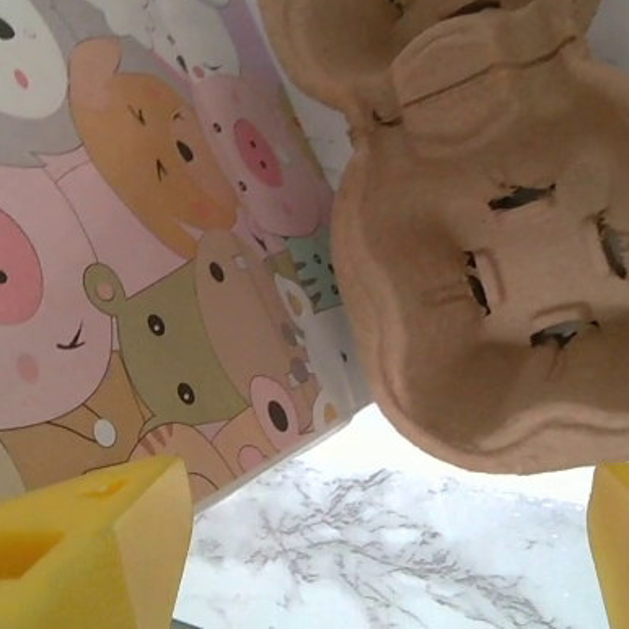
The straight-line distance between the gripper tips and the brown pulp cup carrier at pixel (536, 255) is 12.7 centimeters.
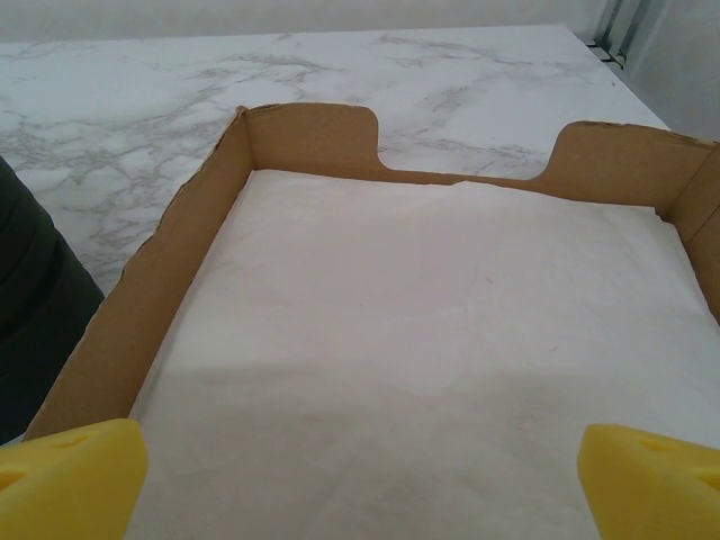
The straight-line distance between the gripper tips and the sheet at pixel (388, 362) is 5.7 centimeters.
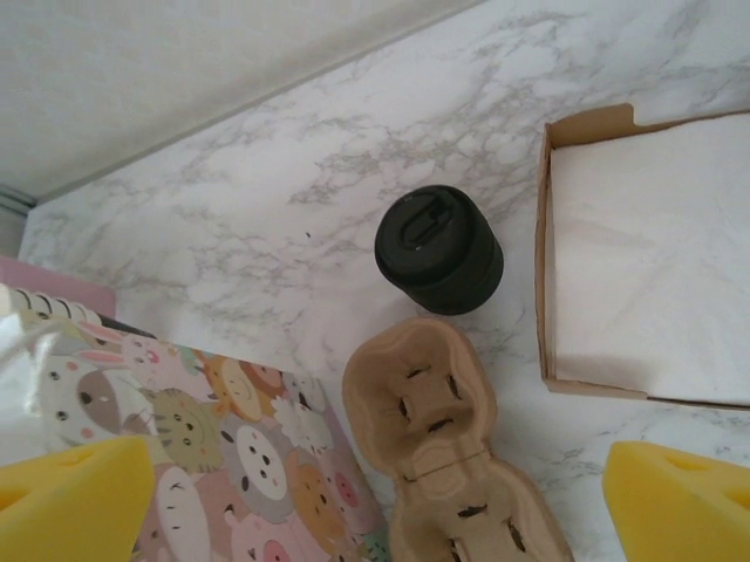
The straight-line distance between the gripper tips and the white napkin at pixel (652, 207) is 33.1 centimeters.
